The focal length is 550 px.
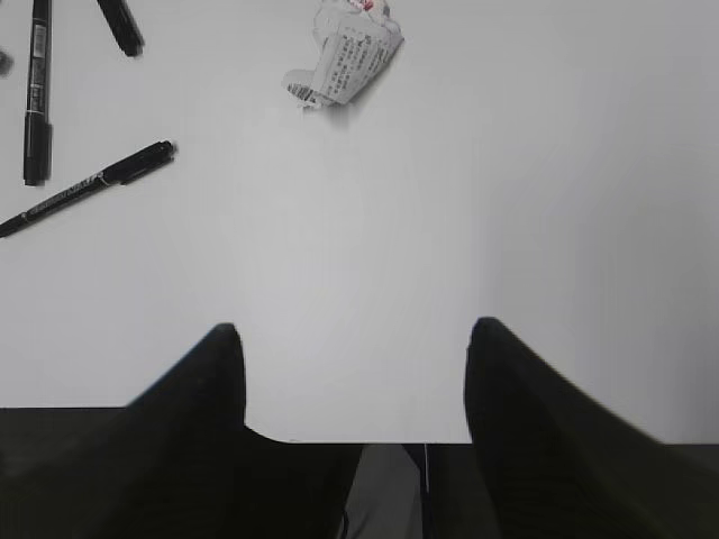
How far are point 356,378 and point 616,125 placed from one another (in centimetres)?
21.4

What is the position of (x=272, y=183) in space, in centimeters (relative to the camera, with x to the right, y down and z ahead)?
(-5.7, -4.1, 34.9)

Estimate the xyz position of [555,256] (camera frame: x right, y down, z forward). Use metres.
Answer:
(0.113, 0.005, 0.324)

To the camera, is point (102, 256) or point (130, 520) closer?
point (130, 520)

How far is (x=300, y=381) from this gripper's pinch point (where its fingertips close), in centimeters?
23.8

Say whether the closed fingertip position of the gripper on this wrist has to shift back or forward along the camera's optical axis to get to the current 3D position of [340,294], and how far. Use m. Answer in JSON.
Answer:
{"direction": "forward", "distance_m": 0.222}

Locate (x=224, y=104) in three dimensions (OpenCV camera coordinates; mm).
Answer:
(-88, -92, 354)

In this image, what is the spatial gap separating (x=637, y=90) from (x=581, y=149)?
45 millimetres

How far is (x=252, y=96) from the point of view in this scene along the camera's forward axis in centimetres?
35.1

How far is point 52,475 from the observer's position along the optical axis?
2.64 inches

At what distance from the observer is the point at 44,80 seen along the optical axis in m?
0.372

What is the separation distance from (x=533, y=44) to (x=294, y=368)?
243 mm

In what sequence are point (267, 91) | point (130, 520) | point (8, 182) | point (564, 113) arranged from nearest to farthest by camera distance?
point (130, 520) < point (564, 113) < point (267, 91) < point (8, 182)

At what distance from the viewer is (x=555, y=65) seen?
12.70 inches

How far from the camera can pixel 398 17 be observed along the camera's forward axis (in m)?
0.337

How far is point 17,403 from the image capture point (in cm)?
38.1

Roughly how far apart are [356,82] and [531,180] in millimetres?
118

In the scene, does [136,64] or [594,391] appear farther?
[136,64]

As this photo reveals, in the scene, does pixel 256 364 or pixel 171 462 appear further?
pixel 256 364

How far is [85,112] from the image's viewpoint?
14.51 inches

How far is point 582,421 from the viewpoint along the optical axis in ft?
0.265

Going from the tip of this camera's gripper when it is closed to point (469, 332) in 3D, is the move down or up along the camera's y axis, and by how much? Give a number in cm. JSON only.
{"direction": "down", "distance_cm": 2.5}

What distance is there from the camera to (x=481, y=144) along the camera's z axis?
32.9 cm

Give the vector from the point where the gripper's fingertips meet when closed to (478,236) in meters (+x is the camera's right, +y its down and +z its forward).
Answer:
(0.071, -0.033, 0.209)

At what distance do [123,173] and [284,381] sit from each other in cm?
16.9

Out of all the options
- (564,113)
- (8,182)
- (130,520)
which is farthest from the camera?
(8,182)

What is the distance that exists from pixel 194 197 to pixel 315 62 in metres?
0.115
